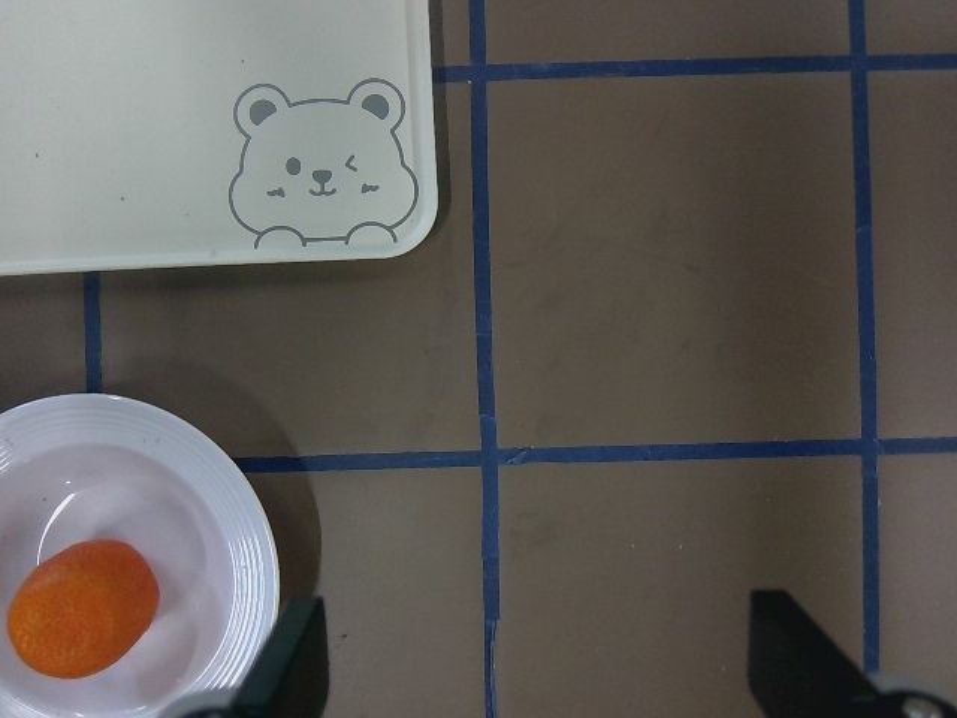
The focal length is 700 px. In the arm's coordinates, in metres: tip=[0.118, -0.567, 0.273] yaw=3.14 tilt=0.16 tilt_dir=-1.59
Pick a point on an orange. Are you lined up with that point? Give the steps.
Orange: pixel (82, 606)
Going straight down, the gripper lands at: (502, 474)
Error right in the picture ≈ -0.227 m
Error up in the picture ≈ -0.058 m
Picture right, in the arm's axes = (cos(yaw), sin(yaw)) = (cos(3.14), sin(3.14)) = (-1.000, 0.002)
Picture up, in the arm's axes = (-sin(yaw), cos(yaw)) = (-0.002, -1.000)
Move = error right * picture right + error up * picture up = -0.227 * (-1.000, 0.002) + (-0.058) * (-0.002, -1.000) = (0.227, 0.058) m
Target = tip + move = (0.118, -0.567) + (0.227, 0.058) = (0.345, -0.509) m
Length of the move = sqrt(0.227^2 + 0.058^2) = 0.234 m
Lined up (within 0.02 m)? 0.234 >= 0.02, so no
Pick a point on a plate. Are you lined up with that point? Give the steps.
Plate: pixel (247, 524)
Going straight down, the gripper lands at: (502, 474)
Error right in the picture ≈ -0.151 m
Error up in the picture ≈ -0.023 m
Picture right, in the arm's axes = (cos(yaw), sin(yaw)) = (cos(3.14), sin(3.14)) = (-1.000, 0.002)
Picture up, in the arm's axes = (-sin(yaw), cos(yaw)) = (-0.002, -1.000)
Move = error right * picture right + error up * picture up = -0.151 * (-1.000, 0.002) + (-0.023) * (-0.002, -1.000) = (0.151, 0.023) m
Target = tip + move = (0.118, -0.567) + (0.151, 0.023) = (0.269, -0.544) m
Length of the move = sqrt(0.151^2 + 0.023^2) = 0.153 m
Lined up (within 0.02 m)? 0.153 >= 0.02, so no
